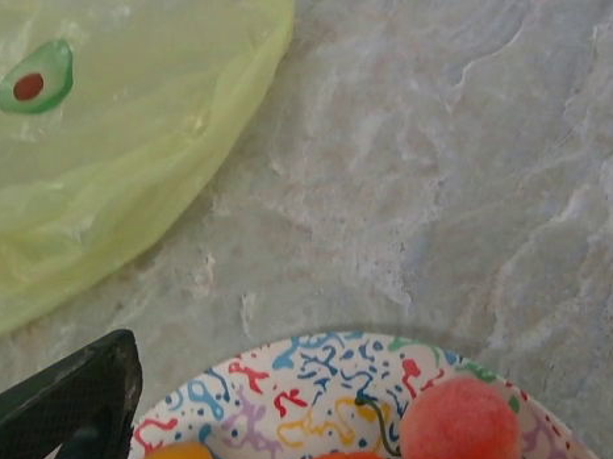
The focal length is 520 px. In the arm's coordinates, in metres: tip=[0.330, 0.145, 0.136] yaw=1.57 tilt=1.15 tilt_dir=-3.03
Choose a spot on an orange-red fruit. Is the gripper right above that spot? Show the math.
Orange-red fruit: pixel (459, 428)
Going straight down, the gripper lands at: (458, 446)
Gap right in the picture ~ 0.001 m
Gap up in the picture ~ 0.005 m
Picture right, in the arm's axes = (cos(yaw), sin(yaw)) = (cos(1.57), sin(1.57)) = (0.001, 1.000)
Picture up, in the arm's axes = (-sin(yaw), cos(yaw)) = (-1.000, 0.001)
Move = gap right * picture right + gap up * picture up = 0.001 * (0.001, 1.000) + 0.005 * (-1.000, 0.001) = (-0.005, 0.001) m
Target = tip + move = (0.330, 0.145) + (-0.005, 0.001) = (0.325, 0.146) m
Distance to move = sqrt((-0.005)**2 + 0.001**2) = 0.005 m
Lined up (within 0.02 m)? 0.005 < 0.02, so yes
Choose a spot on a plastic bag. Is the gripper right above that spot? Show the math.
Plastic bag: pixel (82, 195)
Going straight down, the gripper lands at: (458, 446)
Gap right in the picture ~ -0.178 m
Gap up in the picture ~ 0.119 m
Picture right, in the arm's axes = (cos(yaw), sin(yaw)) = (cos(1.57), sin(1.57)) = (0.001, 1.000)
Picture up, in the arm's axes = (-sin(yaw), cos(yaw)) = (-1.000, 0.001)
Move = gap right * picture right + gap up * picture up = -0.178 * (0.001, 1.000) + 0.119 * (-1.000, 0.001) = (-0.119, -0.178) m
Target = tip + move = (0.330, 0.145) + (-0.119, -0.178) = (0.211, -0.033) m
Distance to move = sqrt((-0.119)**2 + (-0.178)**2) = 0.214 m
Lined up (within 0.02 m)? 0.214 >= 0.02, so no
